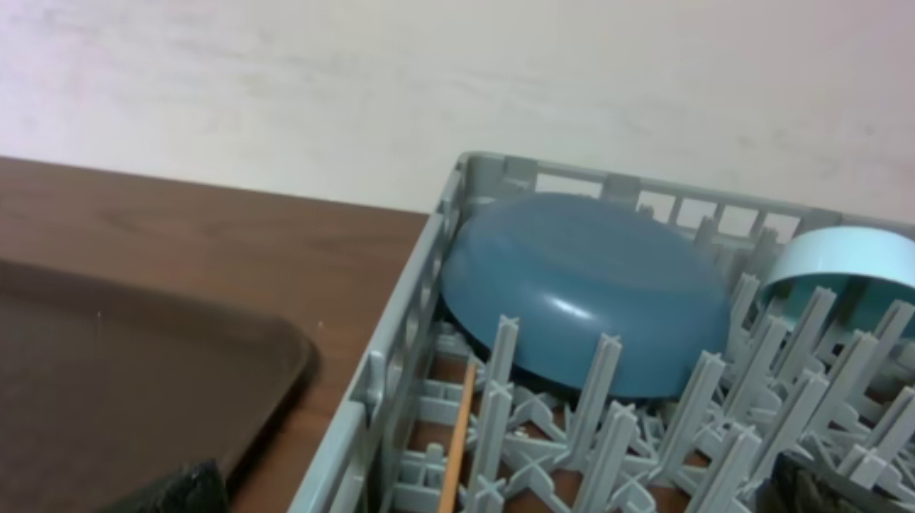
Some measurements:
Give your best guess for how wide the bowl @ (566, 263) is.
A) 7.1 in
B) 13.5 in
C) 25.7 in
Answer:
A) 7.1 in
